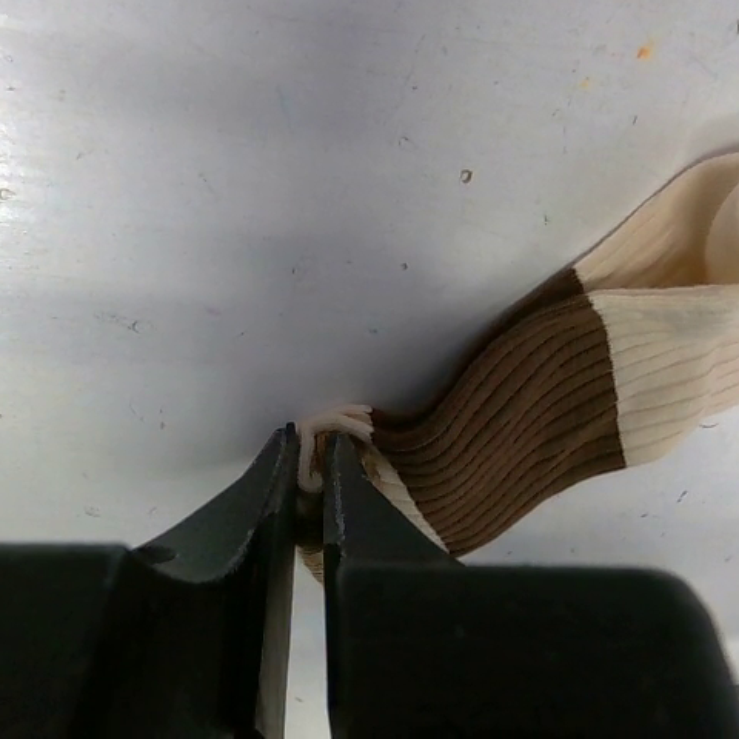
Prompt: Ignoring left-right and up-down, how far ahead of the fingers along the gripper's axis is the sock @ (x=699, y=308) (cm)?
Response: 3.3

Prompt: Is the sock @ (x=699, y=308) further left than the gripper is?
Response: No

